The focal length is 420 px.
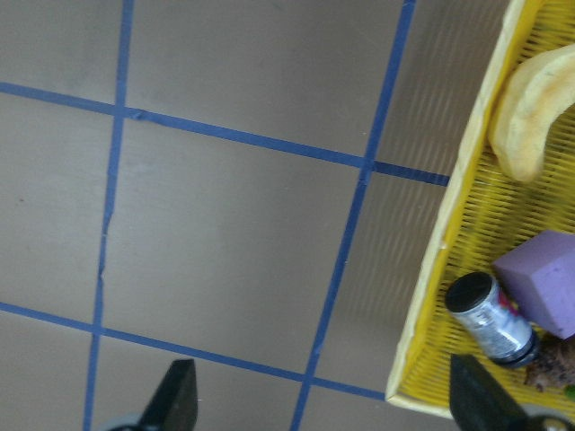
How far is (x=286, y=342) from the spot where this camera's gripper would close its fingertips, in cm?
29.5

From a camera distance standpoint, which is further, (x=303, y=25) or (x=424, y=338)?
(x=424, y=338)

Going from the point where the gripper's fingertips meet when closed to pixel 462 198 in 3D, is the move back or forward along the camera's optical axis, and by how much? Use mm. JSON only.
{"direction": "forward", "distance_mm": 189}

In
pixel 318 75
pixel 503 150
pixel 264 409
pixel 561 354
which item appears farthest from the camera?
pixel 264 409

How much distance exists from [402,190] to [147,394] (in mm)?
364

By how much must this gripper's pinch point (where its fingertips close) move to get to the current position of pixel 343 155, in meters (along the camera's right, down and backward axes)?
(0.038, -0.113, -0.225)

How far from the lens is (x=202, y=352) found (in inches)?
17.98

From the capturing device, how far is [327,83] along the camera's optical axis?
370 millimetres

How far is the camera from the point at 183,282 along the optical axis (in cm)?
43.5

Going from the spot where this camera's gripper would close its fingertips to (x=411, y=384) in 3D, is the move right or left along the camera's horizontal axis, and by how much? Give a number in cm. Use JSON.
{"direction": "right", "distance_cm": 9.5}

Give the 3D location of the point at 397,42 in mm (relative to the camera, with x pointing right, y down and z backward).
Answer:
(92, -147, -356)

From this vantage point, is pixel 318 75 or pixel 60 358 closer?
pixel 318 75

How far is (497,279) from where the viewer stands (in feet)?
1.286

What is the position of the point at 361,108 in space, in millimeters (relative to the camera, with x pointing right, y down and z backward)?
(64, -96, -373)

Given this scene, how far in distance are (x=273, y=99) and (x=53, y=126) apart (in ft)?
0.706

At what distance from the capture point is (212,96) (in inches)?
15.01

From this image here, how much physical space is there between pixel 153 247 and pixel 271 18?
0.810ft

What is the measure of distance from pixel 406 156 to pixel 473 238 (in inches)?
3.93

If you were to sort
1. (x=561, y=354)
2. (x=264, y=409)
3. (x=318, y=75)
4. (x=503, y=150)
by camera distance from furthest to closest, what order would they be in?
(x=264, y=409) > (x=561, y=354) > (x=318, y=75) > (x=503, y=150)

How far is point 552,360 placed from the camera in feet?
1.288

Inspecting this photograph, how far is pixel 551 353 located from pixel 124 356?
17.33 inches

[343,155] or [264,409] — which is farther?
[264,409]

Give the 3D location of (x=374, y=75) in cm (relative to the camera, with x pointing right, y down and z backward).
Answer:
(7.4, -12.2, -36.5)

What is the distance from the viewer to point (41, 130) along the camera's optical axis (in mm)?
404

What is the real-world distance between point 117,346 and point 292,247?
0.231 meters

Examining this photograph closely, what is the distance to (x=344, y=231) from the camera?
40.5 centimetres

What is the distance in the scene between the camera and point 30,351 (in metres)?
0.477
